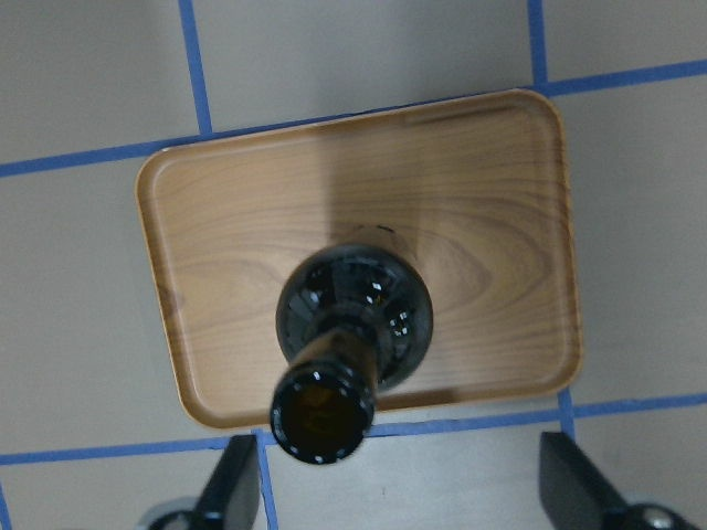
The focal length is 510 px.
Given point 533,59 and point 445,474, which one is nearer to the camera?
point 533,59

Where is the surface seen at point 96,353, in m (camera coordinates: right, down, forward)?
(-0.213, 0.073, 0.416)

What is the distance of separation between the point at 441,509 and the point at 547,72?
1.133 ft

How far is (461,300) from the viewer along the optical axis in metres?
0.38

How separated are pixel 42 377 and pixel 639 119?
0.50m

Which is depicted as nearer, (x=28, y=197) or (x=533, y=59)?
(x=533, y=59)

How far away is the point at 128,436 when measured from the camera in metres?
0.43

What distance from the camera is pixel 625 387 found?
38.9 cm

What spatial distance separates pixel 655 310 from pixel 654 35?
194mm

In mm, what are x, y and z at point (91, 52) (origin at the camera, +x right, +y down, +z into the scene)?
(-198, -157, 377)

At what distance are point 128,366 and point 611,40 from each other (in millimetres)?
437

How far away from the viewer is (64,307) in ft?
1.35

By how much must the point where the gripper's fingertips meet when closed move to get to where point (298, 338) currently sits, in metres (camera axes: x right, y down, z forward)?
(-0.038, -0.025, 0.068)

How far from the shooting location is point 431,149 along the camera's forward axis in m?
0.37

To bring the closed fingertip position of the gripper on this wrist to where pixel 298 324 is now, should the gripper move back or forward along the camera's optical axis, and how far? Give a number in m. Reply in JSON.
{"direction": "forward", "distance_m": 0.067}

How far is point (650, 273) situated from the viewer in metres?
0.37

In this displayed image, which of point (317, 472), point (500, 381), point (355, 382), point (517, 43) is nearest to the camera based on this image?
point (355, 382)

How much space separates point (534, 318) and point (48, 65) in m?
0.41

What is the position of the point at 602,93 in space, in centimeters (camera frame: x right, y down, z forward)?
(17.0, -11.9, 35.6)

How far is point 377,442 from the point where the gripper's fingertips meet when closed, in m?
0.26

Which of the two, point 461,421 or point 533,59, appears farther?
point 461,421

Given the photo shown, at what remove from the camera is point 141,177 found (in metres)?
0.38

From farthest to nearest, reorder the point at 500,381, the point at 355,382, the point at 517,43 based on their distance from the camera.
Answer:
the point at 500,381, the point at 517,43, the point at 355,382

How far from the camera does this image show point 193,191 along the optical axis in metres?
0.39

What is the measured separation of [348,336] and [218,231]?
0.24 meters

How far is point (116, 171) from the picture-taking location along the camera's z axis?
39.0 cm

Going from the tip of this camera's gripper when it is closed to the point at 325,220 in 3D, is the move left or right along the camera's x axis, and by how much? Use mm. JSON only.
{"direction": "left", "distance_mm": 37}
